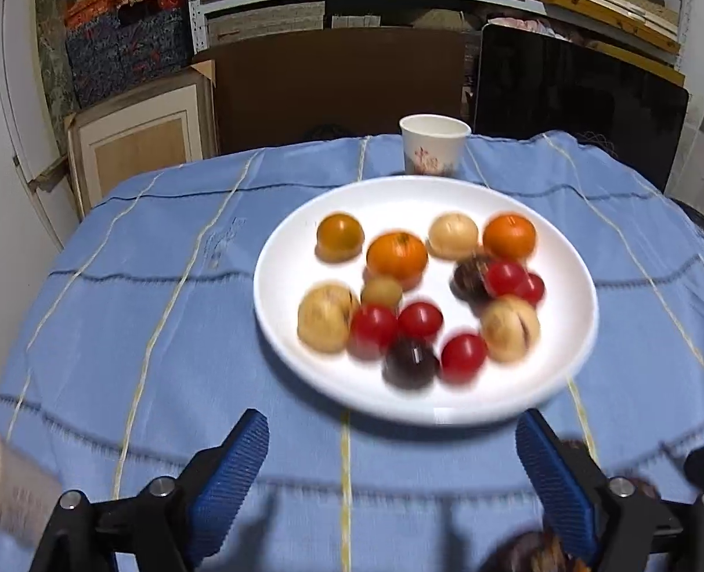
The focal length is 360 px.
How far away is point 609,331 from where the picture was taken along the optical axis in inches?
9.43

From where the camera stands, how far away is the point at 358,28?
934 mm

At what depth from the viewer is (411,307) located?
0.222m

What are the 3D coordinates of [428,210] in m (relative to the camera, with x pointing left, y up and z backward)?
(-0.074, 0.075, -0.342)

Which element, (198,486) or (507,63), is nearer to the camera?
(198,486)

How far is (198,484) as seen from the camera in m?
0.072

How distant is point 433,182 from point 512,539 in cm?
31.4

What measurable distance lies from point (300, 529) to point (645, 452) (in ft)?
0.760

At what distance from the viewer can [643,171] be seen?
1.090m

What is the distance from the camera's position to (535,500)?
6.16 inches

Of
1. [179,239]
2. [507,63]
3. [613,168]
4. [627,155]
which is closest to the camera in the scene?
[179,239]

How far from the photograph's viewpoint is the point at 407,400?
0.202 m

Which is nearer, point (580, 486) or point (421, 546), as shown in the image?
point (580, 486)

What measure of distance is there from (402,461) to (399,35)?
3.940ft

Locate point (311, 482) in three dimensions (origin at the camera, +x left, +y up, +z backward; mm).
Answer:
(25, -109, -178)

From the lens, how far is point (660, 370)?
20.6 cm

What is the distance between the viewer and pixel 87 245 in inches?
14.29

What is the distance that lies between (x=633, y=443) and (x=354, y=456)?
19.2 centimetres

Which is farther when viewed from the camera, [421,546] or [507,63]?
[507,63]

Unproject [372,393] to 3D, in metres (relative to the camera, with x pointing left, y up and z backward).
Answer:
(-0.012, -0.063, -0.204)

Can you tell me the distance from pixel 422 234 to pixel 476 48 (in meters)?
1.045

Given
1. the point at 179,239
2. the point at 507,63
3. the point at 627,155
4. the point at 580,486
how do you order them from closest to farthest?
the point at 580,486 < the point at 179,239 < the point at 507,63 < the point at 627,155

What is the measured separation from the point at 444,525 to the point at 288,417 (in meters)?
0.113
